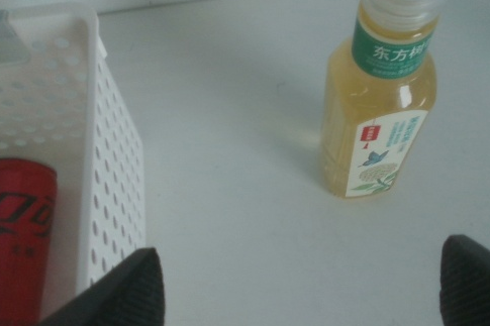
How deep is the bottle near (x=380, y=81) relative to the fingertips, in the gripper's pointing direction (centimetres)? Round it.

Roughly 14 cm

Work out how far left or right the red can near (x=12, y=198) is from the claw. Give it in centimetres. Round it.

18 cm to the left

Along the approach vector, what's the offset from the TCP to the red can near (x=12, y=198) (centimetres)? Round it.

Roughly 17 cm

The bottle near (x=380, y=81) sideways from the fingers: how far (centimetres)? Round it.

4 cm to the right

